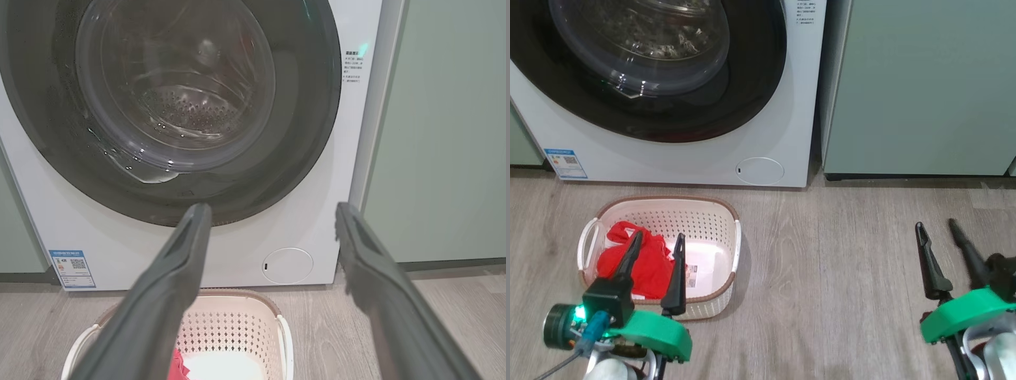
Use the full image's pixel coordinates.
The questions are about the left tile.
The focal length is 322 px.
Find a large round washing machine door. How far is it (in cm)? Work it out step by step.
Location: (168, 80)
Edges: (6, 87), (340, 87)
Apparent span = 340 - 6 = 334 px
Physical span: about 47.8 cm
Distance = focal length * physical span / apparent span = 322 * 47.8 / 334 = 46.1 cm
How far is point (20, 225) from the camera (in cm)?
59.6
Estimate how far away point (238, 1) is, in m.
0.443
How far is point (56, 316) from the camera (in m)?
0.669
